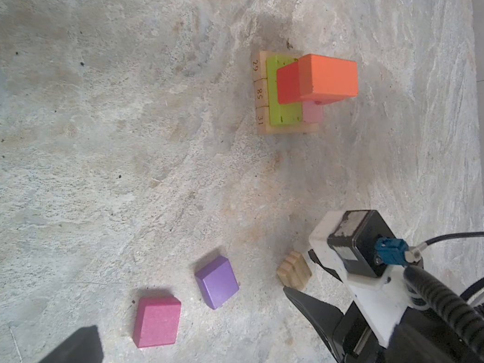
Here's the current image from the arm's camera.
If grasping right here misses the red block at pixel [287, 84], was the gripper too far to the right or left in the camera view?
left
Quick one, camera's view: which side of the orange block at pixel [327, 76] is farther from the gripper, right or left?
right
